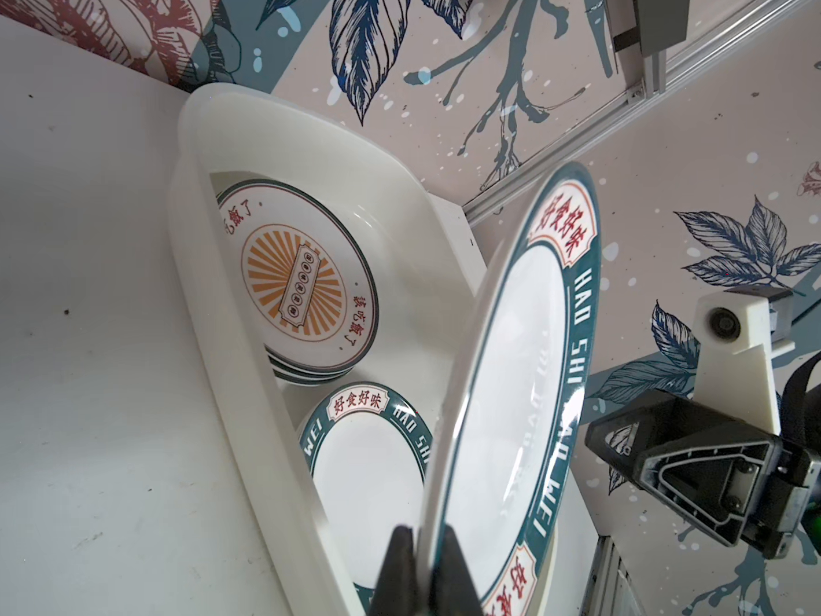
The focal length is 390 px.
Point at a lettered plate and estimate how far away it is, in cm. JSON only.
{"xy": [305, 268], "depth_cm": 37.6}
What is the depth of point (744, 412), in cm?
25.3
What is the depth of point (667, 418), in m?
0.270
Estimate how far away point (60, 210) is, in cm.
25.1
